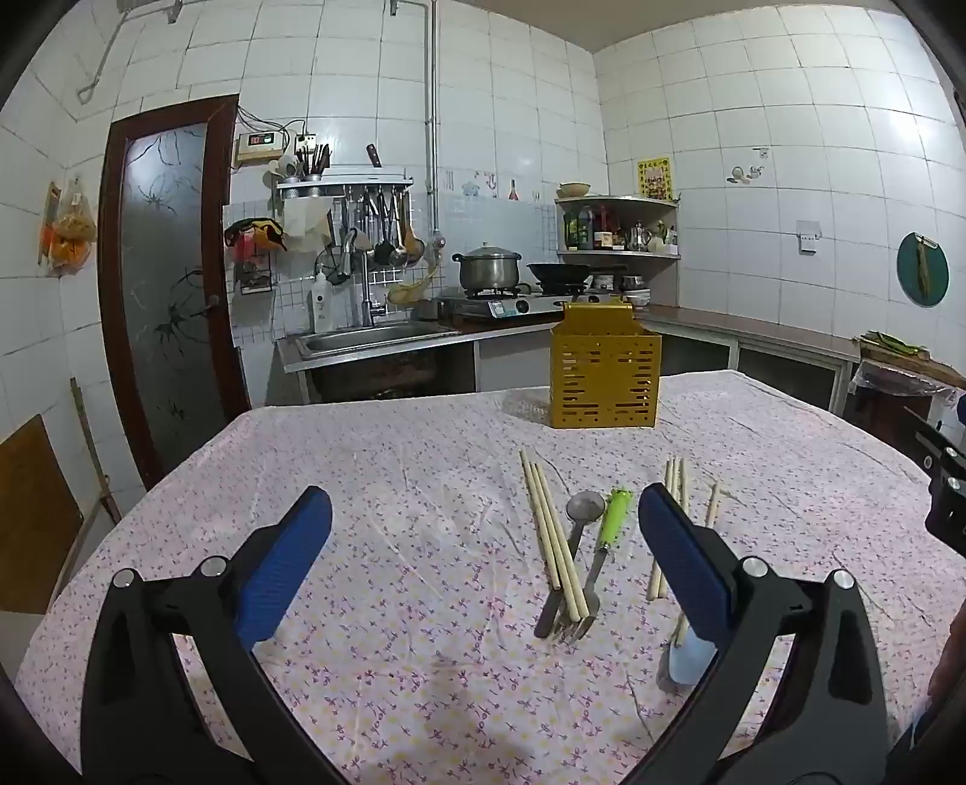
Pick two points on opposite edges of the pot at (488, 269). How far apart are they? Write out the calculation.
Physical span ≈ 24.2 cm
Edges: (459, 272), (518, 266)
Span in the image = sqrt((518 - 459)^2 + (272 - 266)^2) = 59 px
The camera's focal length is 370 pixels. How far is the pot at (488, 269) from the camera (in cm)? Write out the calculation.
Depth = focal length * physical span / span in the image = 370 * 24.2 / 59 = 151.8 cm
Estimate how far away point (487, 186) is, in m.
1.763
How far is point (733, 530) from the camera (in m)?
0.263
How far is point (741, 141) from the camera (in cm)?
135.6
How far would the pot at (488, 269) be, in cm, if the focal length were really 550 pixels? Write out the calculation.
Depth = focal length * physical span / span in the image = 550 * 24.2 / 59 = 225.6 cm
